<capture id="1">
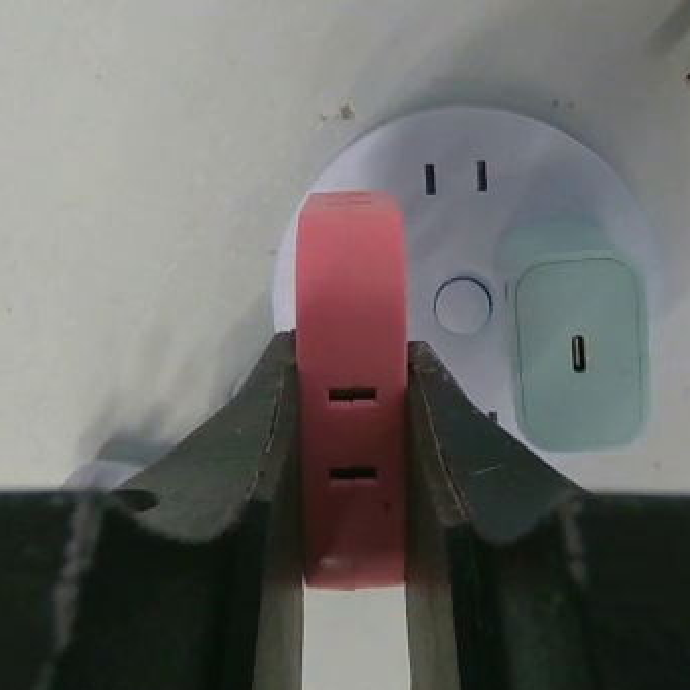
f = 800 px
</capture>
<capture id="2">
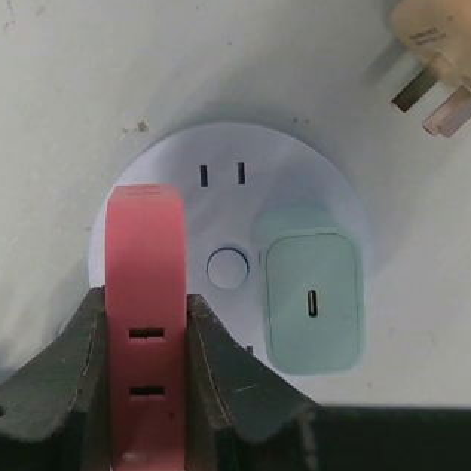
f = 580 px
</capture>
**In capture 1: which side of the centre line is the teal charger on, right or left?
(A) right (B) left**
(A) right

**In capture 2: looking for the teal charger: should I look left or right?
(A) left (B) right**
(B) right

